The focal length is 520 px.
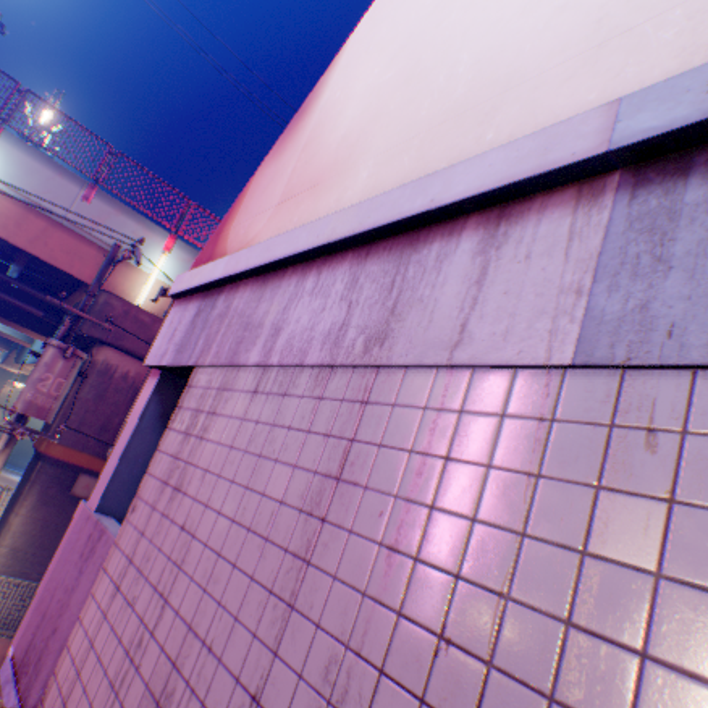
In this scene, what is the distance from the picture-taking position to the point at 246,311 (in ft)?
9.64

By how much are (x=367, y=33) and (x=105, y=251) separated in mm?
12900

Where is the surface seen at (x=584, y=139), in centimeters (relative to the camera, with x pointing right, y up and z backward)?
(64, 60, -148)

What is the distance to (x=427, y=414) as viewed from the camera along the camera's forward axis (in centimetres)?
156

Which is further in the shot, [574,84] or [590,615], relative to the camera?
[574,84]

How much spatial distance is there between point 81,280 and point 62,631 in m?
13.1

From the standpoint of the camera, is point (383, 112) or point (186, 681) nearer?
point (186, 681)

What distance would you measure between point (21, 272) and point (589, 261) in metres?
17.4

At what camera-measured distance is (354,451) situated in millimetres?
1726

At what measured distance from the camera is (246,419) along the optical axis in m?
2.38

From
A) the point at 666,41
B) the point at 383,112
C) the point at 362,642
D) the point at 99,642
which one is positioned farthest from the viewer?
the point at 383,112

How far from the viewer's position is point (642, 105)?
1.38 m

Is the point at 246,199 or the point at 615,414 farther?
the point at 246,199

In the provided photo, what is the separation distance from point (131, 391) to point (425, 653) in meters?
14.3

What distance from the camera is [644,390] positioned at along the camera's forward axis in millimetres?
1136

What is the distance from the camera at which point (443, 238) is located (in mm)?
1878

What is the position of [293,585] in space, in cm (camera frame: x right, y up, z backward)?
(-20, -74, -164)

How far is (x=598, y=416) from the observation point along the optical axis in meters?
1.18

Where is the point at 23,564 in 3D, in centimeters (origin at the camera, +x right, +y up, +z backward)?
(-821, -523, -1241)

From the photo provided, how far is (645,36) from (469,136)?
0.64 m

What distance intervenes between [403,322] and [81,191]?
1506 centimetres

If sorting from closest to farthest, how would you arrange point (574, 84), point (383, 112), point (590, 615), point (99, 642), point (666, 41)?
point (590, 615) → point (666, 41) → point (574, 84) → point (99, 642) → point (383, 112)

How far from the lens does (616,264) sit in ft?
4.29
